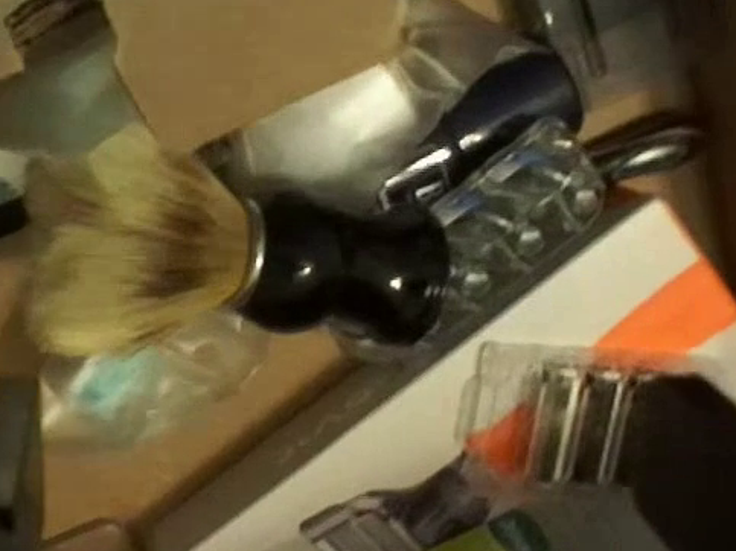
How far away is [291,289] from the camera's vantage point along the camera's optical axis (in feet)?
0.873

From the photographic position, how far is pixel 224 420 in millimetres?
357

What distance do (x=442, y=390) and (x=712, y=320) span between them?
0.082 m

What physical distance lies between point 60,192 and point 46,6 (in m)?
0.041

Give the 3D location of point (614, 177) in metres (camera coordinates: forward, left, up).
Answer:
(0.354, -0.071, 0.029)

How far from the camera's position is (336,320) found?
28.0 cm

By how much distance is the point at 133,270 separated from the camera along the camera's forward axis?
23.6 centimetres

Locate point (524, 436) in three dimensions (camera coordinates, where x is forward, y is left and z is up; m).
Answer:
(0.348, -0.045, -0.048)

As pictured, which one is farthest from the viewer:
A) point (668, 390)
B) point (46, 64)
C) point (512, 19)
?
point (512, 19)

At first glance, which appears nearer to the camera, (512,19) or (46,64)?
(46,64)

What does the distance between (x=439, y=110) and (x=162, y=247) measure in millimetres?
85

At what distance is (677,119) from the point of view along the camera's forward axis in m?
0.355

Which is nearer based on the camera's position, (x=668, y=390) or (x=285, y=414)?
(x=668, y=390)

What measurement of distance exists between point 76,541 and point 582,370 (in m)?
0.166

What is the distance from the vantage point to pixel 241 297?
26.0 cm

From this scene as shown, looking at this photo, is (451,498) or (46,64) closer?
(46,64)

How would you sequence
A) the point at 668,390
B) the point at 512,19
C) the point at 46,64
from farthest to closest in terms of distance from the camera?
1. the point at 512,19
2. the point at 46,64
3. the point at 668,390

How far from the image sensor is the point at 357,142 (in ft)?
0.906

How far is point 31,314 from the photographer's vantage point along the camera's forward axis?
0.240 metres

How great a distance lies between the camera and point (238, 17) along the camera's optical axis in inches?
8.17

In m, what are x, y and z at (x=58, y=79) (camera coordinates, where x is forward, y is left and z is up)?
(0.216, 0.061, 0.039)

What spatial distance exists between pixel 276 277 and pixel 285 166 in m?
0.028

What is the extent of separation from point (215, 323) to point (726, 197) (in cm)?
17.3
